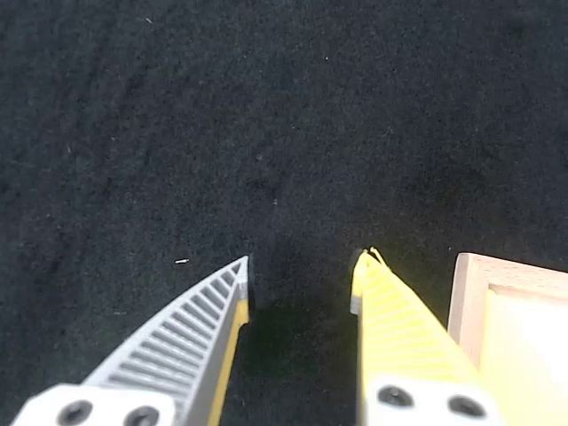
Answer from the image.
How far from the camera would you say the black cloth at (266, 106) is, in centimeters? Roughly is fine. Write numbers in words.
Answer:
Sixteen centimetres
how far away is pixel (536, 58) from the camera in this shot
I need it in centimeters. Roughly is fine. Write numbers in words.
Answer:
Eighteen centimetres
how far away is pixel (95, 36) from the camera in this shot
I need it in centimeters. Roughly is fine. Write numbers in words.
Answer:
Fifteen centimetres
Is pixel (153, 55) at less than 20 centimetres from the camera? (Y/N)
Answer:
Y
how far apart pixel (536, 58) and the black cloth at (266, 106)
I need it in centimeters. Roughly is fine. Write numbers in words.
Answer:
Twelve centimetres
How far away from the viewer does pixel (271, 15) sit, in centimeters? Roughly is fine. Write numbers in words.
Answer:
Sixteen centimetres
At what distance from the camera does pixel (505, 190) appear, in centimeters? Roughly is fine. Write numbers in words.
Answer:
Seventeen centimetres
